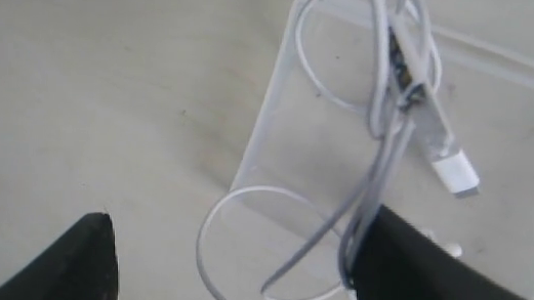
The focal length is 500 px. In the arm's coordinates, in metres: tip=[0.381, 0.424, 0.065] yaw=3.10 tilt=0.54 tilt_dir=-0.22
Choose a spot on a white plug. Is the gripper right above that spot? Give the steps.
White plug: at (454, 174)
Spot straight below the gripper: (338, 148)
Offset right in the image ≈ 0.039 m
Offset up in the image ≈ -0.001 m
Image right, in the arm's axes = (cos(yaw), sin(yaw)) = (cos(3.10), sin(3.10)) = (-0.999, 0.042)
Image up, in the arm's axes = (-sin(yaw), cos(yaw)) = (-0.042, -0.999)
Move = offset right · image right + offset up · image up = 0.039 · (-0.999, 0.042) + (-0.001) · (-0.042, -0.999) = (-0.039, 0.003) m
Target = tip + move = (0.381, 0.424) + (-0.039, 0.003) = (0.342, 0.427) m
Length of the move = √((-0.039)² + 0.003²) = 0.039 m
Lined up (within 0.02 m)? 0.039 ≥ 0.02, so no
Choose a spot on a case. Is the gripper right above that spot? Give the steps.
Case: at (298, 94)
Spot straight below the gripper: (338, 148)
Offset right in the image ≈ -0.018 m
Offset up in the image ≈ 0.017 m
Image right, in the arm's axes = (cos(yaw), sin(yaw)) = (cos(3.10), sin(3.10)) = (-0.999, 0.042)
Image up, in the arm's axes = (-sin(yaw), cos(yaw)) = (-0.042, -0.999)
Move = offset right · image right + offset up · image up = -0.018 · (-0.999, 0.042) + 0.017 · (-0.042, -0.999) = (0.017, -0.018) m
Target = tip + move = (0.381, 0.424) + (0.017, -0.018) = (0.398, 0.406) m
Length of the move = √(0.017² + (-0.018)²) = 0.025 m
Lined up (within 0.02 m)? 0.025 ≥ 0.02, so no
